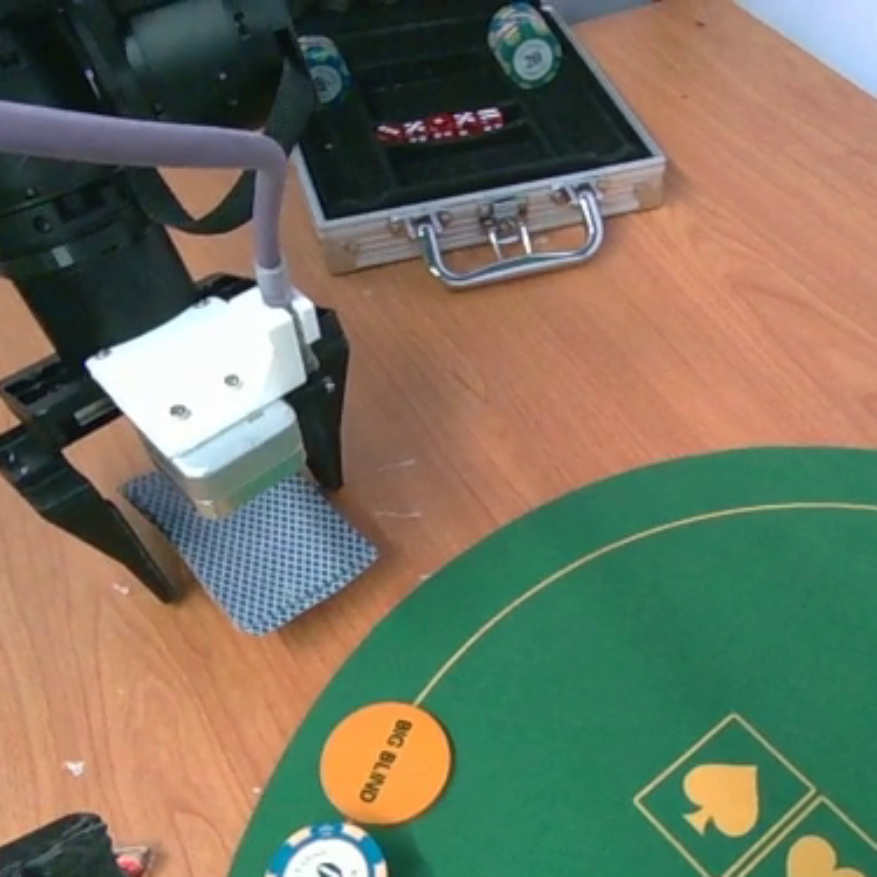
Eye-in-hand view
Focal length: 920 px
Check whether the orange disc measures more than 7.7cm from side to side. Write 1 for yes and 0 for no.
0
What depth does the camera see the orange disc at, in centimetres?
about 34.4cm
